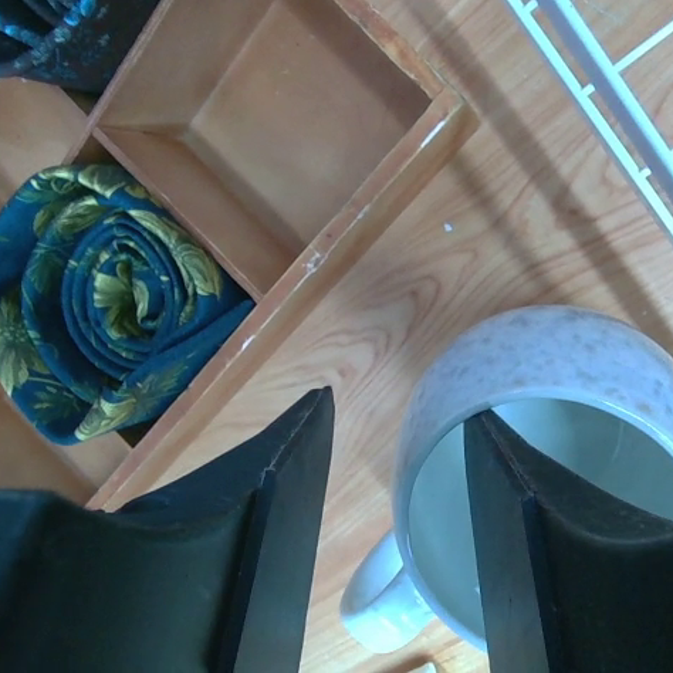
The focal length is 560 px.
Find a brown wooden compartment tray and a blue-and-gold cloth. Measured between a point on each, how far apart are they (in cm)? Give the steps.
Brown wooden compartment tray: pixel (278, 115), depth ≈ 21.2 cm
Blue-and-gold cloth: pixel (98, 304), depth ≈ 20.9 cm
Offset across the image ≈ 10.0 cm
Depth offset = 21.2 − 20.9 = 0.3 cm
Total distance = √(offset across the image² + depth offset²) = √(10.0² + 0.3²) = 10.0 cm
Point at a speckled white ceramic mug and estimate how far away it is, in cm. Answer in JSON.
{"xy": [578, 381], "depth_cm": 13.2}
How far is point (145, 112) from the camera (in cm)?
19.6
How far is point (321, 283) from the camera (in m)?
0.200
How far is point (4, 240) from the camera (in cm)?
19.0
